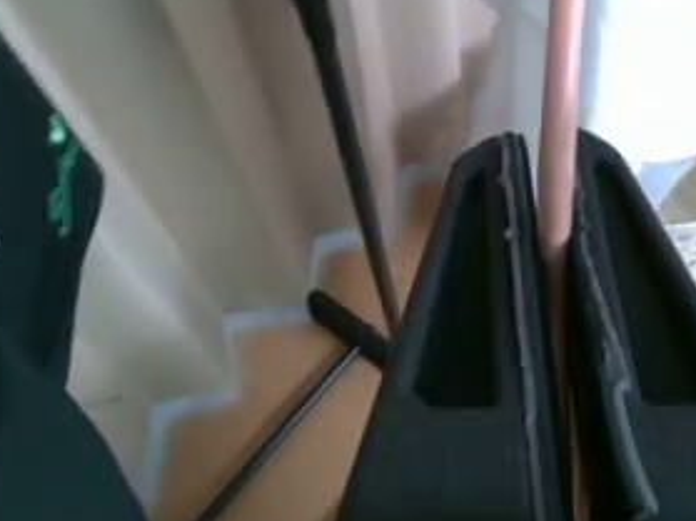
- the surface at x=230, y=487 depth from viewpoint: 49 inches
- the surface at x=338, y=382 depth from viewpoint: 52 inches
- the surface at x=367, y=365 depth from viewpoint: 52 inches
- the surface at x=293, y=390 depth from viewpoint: 52 inches
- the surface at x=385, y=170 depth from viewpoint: 54 inches
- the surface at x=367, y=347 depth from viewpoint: 51 inches
